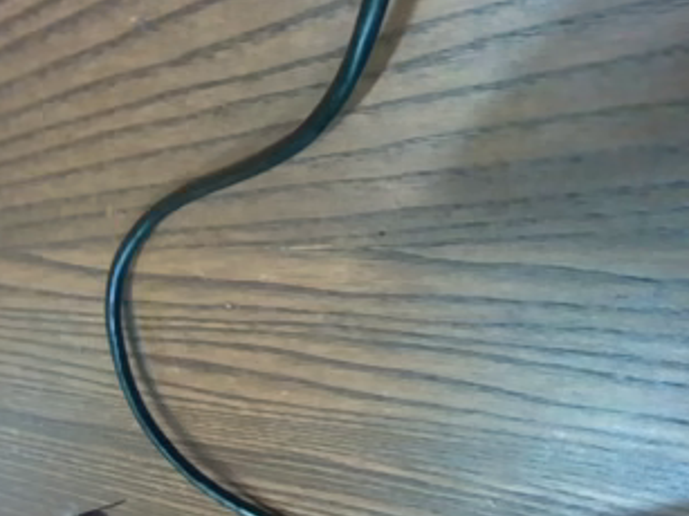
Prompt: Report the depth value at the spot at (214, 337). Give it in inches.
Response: 8.8 in.

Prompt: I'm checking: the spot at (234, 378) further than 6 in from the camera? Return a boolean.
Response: True

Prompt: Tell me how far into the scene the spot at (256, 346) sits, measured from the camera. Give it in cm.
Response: 21.9 cm.

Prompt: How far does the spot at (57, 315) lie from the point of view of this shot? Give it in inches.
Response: 10.1 in.

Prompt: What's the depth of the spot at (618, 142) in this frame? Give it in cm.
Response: 15.0 cm.

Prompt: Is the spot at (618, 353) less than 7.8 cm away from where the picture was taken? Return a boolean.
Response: False

